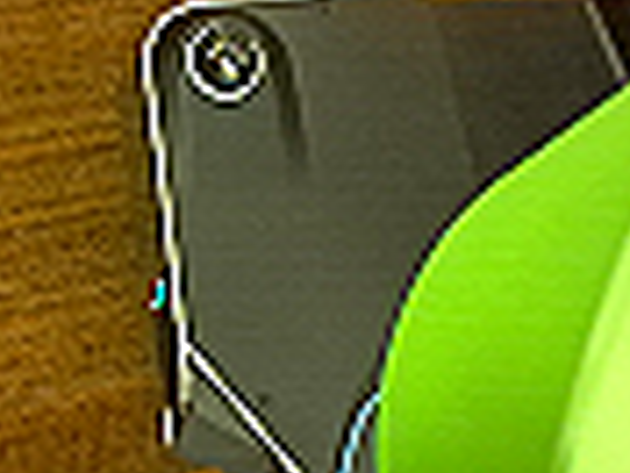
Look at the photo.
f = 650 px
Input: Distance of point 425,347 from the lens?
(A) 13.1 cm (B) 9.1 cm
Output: A
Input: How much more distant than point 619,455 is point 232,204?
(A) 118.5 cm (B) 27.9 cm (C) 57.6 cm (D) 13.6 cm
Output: B
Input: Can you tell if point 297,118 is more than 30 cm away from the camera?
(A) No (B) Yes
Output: B
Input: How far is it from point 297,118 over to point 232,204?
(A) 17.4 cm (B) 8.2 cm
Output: B
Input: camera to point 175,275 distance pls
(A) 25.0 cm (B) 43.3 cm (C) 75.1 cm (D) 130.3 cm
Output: B
